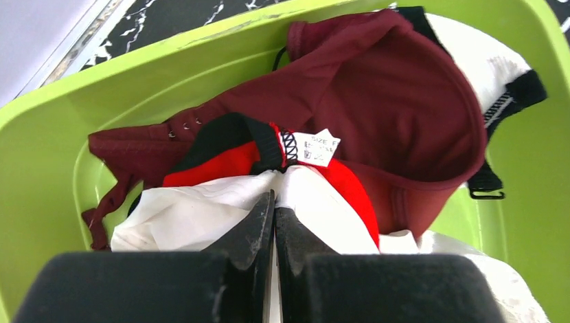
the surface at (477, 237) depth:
9.7 inches
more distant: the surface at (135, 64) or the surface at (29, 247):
the surface at (29, 247)
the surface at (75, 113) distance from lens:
7.1 inches
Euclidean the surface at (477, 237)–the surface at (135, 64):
11.0 inches
